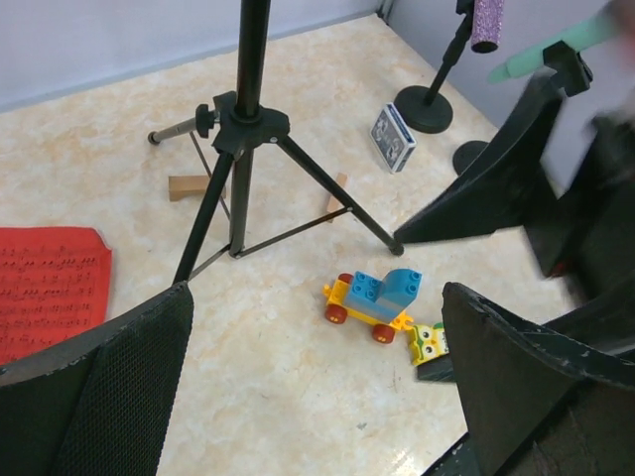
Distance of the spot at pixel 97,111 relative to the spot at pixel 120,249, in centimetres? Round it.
~25 centimetres
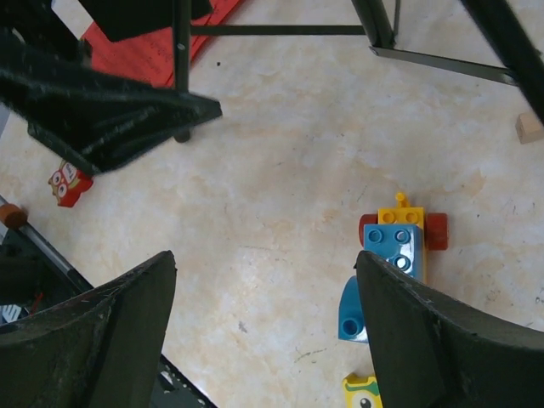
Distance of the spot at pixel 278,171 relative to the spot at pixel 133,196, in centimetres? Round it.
~19 centimetres
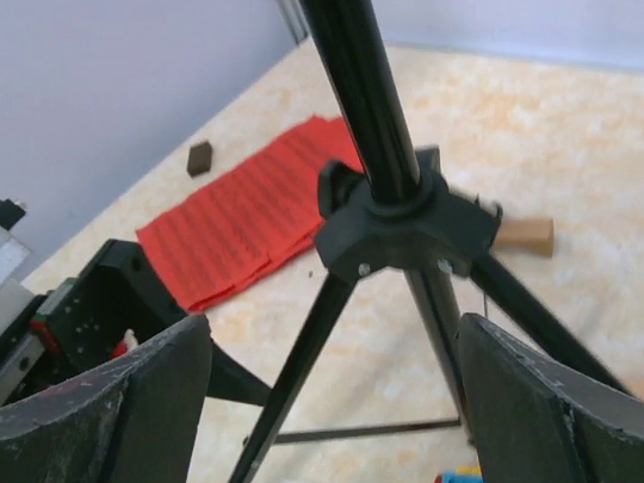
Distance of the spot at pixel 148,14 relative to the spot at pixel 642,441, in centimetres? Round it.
~86 centimetres
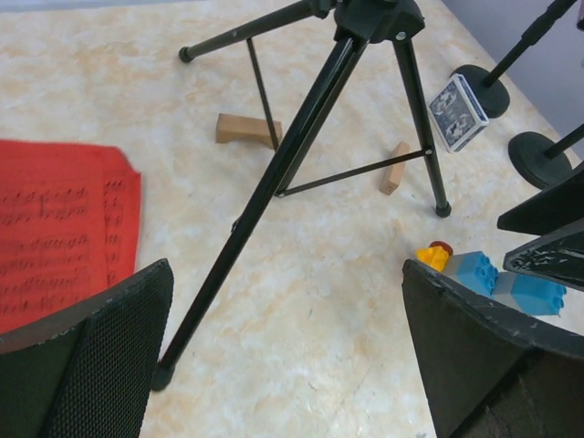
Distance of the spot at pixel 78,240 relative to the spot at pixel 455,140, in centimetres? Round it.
~50 centimetres
